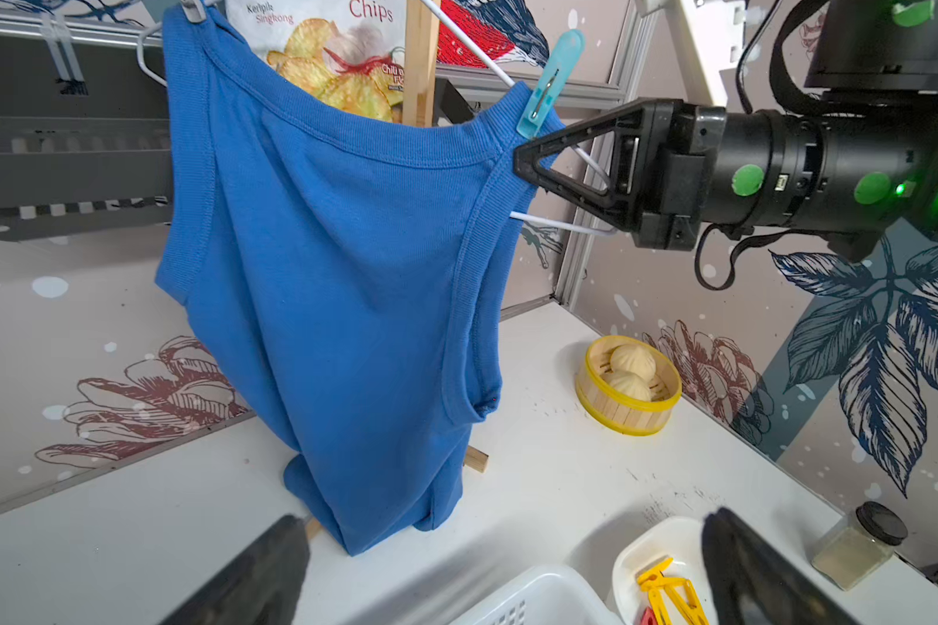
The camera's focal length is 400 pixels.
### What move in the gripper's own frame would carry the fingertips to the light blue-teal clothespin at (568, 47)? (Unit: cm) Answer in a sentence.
Your fingertips get to the light blue-teal clothespin at (568, 47) if you move the hand 4cm to the right, 11cm up and 20cm forward.

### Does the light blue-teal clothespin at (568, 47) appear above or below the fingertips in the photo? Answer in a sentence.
The light blue-teal clothespin at (568, 47) appears above the fingertips in the photo.

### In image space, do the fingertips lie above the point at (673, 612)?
Yes.

